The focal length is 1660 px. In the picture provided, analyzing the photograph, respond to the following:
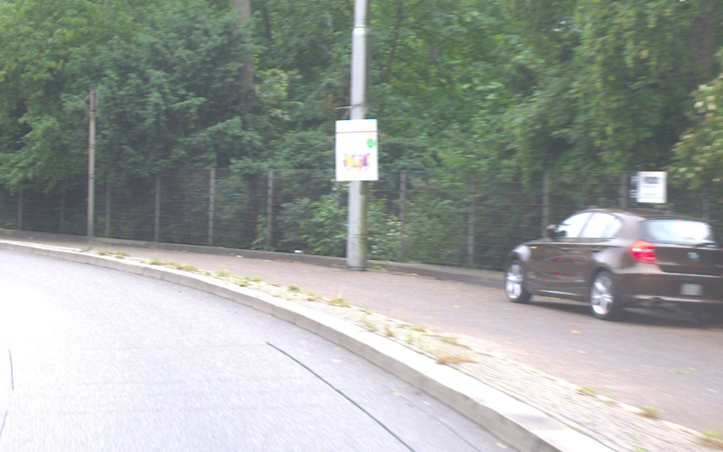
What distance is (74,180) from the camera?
48.0 meters

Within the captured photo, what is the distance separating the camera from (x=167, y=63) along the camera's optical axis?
138 ft

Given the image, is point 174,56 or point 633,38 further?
point 174,56

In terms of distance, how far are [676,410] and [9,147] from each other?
39.8m

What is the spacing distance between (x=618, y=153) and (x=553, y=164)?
2.77 m

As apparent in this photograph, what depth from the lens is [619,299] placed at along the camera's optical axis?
20.9 m

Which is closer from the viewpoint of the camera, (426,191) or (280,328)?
(280,328)

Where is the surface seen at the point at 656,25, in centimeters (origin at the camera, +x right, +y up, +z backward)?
(458, 309, -2583)

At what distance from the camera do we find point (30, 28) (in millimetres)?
44474

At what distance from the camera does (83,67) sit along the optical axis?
147 feet

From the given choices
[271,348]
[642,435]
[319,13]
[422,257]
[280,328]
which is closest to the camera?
[642,435]

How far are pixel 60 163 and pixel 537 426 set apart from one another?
3656 cm

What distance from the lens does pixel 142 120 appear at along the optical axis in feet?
139

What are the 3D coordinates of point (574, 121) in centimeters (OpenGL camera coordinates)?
(382, 186, -2974)

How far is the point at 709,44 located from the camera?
30252 millimetres

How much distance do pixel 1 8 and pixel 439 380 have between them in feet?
148

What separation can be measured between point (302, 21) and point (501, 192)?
47.4 feet

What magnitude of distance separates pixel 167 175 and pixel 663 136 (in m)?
18.5

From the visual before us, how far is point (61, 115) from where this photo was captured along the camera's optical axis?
43.8 meters

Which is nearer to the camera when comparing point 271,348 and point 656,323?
point 271,348

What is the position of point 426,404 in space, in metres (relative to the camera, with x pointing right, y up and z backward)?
(0.45, -1.22, -11.47)

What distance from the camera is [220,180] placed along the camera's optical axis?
4215 cm

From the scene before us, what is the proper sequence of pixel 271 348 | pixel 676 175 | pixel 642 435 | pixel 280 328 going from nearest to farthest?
1. pixel 642 435
2. pixel 271 348
3. pixel 280 328
4. pixel 676 175
